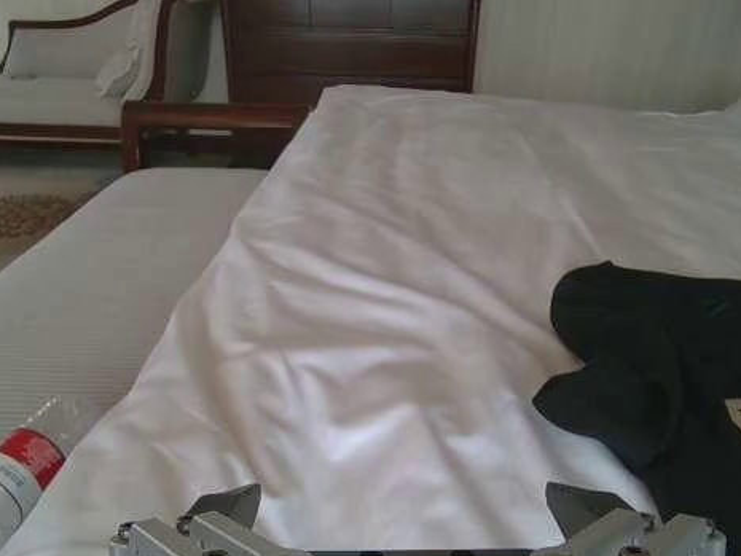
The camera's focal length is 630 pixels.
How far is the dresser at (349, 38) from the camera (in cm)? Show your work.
Real size: about 112.8 cm
Edge pixels: (225, 38), (475, 38)
Apparent size = 475 - 225 = 250 px
Depth = focal length * real size / apparent size = 630 * 112.8 / 250 = 284.3 cm
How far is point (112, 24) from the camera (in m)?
3.097
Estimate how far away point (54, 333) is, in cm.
85.4
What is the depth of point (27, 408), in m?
0.708
